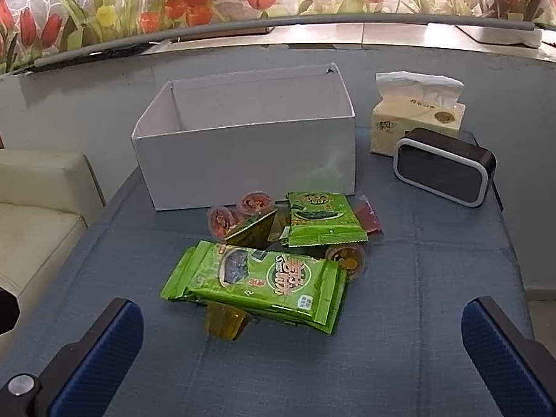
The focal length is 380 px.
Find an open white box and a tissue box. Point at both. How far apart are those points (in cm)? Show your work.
Open white box: pixel (250, 152), depth ≈ 47.4 cm
Tissue box: pixel (412, 121), depth ≈ 53.5 cm
Offset across the image ≈ 23.2 cm
Depth offset = 53.5 − 47.4 = 6.1 cm
Total distance = √(offset across the image² + depth offset²) = √(23.2² + 6.1²) = 24.0 cm
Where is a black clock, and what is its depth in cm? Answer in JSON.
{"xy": [442, 166], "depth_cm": 48.1}
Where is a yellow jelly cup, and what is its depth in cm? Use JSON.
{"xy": [226, 321], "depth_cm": 35.3}
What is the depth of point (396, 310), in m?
0.370
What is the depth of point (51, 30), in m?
0.689
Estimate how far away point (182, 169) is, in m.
0.485
